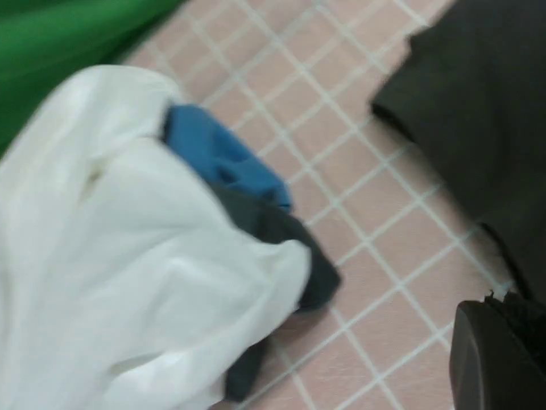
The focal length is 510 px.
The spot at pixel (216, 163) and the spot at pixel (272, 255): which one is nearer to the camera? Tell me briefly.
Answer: It looks like the spot at pixel (272, 255) is nearer.
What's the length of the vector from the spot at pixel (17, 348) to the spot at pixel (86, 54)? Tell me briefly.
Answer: About 29.3 cm apart.
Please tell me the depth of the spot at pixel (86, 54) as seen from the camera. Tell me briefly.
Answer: Roughly 51.5 cm from the viewpoint.
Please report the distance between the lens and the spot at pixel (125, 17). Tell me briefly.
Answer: About 50.1 cm.
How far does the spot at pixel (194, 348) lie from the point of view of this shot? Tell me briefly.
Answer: Maybe 31.6 cm.
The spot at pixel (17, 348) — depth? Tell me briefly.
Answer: Its depth is about 34.7 cm.
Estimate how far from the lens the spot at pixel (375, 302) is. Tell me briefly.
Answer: That's 34.5 cm.
